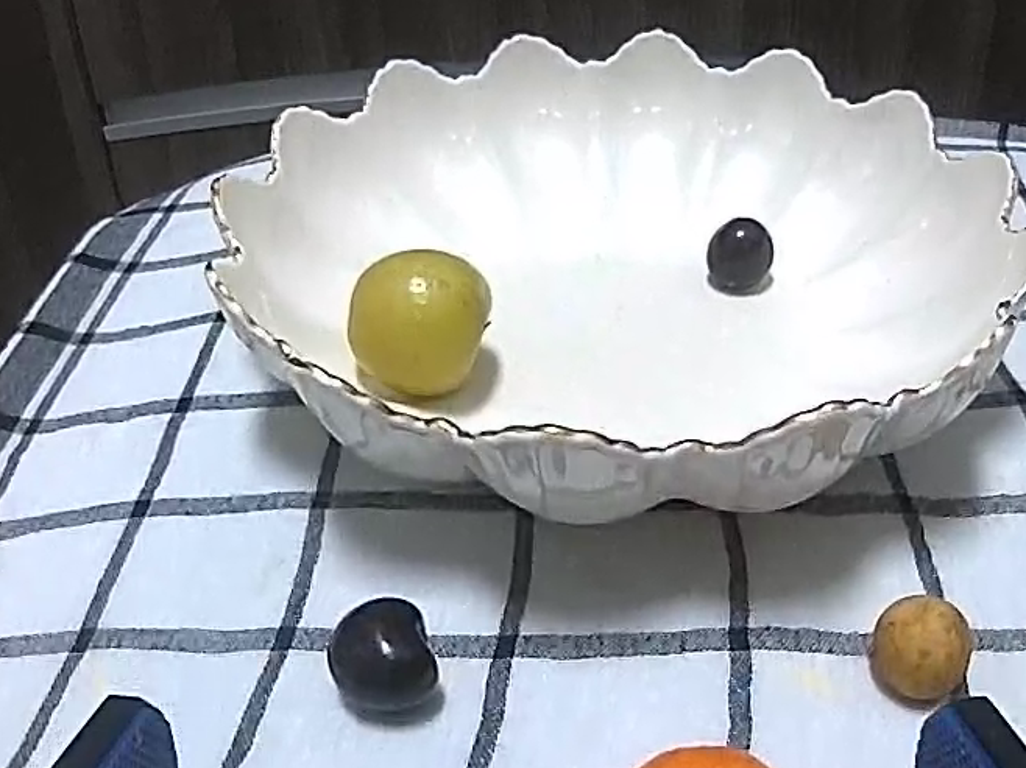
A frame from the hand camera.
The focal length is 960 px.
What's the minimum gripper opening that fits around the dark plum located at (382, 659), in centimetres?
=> Approx. 2.5 centimetres.
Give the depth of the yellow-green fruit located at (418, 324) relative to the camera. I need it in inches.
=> Approx. 11.5 inches.
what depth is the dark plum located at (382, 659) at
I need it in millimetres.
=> Approx. 225 millimetres.
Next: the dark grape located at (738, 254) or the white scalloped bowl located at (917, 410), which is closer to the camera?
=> The white scalloped bowl.
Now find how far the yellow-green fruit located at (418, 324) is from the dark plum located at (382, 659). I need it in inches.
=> Approx. 4.4 inches.
